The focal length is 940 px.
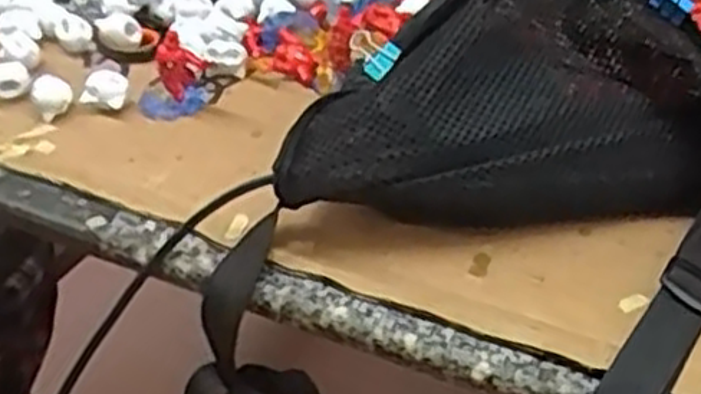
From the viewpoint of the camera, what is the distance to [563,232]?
0.48 metres

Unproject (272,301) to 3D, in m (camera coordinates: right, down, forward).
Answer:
(-0.038, 0.052, 0.474)

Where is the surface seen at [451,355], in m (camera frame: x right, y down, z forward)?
(0.047, 0.073, 0.431)

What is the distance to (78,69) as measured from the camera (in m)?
0.65

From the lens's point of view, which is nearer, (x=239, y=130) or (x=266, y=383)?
(x=266, y=383)

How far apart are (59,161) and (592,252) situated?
30.6cm

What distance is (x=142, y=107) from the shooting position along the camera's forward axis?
1.951 feet

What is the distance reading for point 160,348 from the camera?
3.608 ft

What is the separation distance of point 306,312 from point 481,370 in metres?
0.09

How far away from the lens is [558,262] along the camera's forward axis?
462 mm

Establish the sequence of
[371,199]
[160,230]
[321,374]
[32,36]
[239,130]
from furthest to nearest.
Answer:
1. [321,374]
2. [32,36]
3. [239,130]
4. [160,230]
5. [371,199]

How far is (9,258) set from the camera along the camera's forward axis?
85.1 centimetres

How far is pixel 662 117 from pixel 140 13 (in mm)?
374

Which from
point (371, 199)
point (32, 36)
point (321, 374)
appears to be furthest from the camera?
point (321, 374)

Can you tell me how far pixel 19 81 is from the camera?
60.8 centimetres

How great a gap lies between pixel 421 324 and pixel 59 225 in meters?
0.21

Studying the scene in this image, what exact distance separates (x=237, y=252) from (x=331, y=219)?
0.165 ft

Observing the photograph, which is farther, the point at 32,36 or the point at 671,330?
the point at 32,36

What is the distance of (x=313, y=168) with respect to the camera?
1.491 feet

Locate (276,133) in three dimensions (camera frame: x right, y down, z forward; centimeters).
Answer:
(-4.3, -3.8, 57.3)

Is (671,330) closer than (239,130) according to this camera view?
Yes

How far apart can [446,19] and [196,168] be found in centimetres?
16.8

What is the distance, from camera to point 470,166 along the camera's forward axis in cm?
45.0
